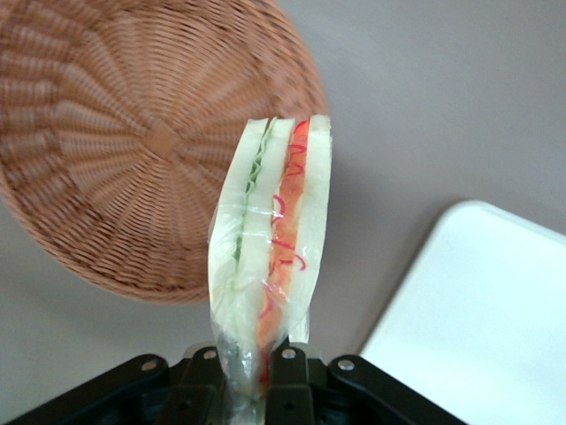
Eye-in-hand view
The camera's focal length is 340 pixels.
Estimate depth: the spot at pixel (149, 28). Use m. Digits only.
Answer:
0.290
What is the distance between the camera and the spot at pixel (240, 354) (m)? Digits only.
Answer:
0.120
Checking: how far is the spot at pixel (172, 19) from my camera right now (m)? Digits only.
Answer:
0.285
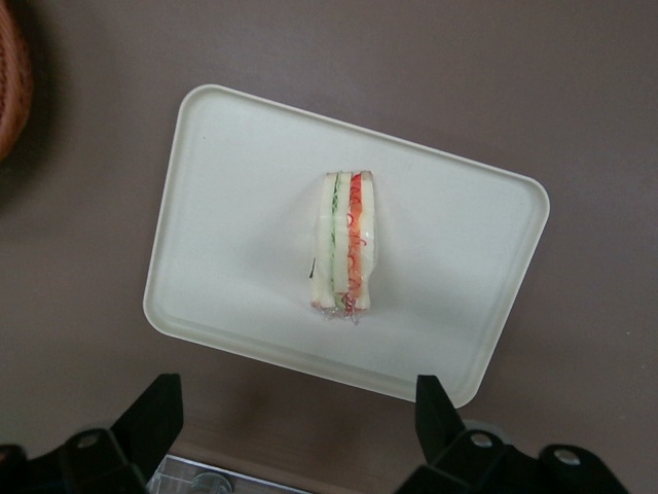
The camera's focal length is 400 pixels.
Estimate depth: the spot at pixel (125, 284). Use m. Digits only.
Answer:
0.433
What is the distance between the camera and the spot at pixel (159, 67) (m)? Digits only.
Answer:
0.385
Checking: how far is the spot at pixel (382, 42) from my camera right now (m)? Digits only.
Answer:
0.374
